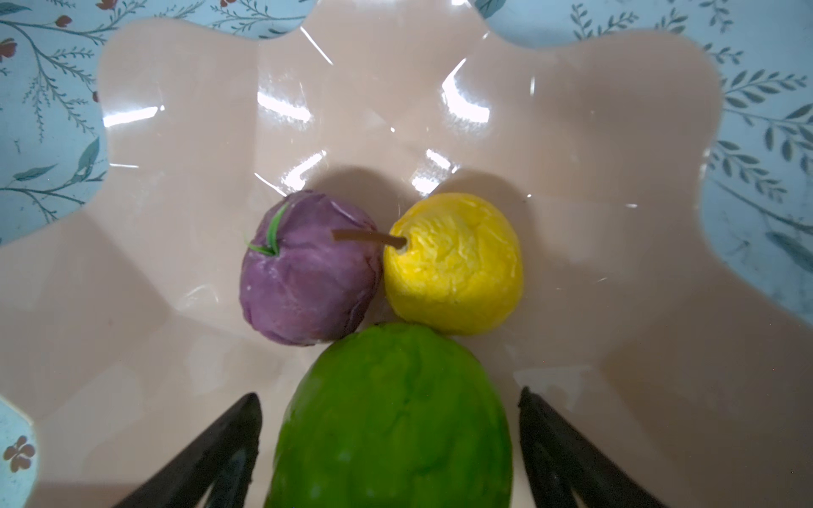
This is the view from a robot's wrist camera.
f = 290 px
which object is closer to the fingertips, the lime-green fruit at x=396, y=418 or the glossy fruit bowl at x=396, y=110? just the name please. The lime-green fruit
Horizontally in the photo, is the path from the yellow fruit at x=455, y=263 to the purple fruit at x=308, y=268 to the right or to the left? Left
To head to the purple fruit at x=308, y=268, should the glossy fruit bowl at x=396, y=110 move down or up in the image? Down
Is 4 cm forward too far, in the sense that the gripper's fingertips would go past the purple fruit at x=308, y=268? Yes
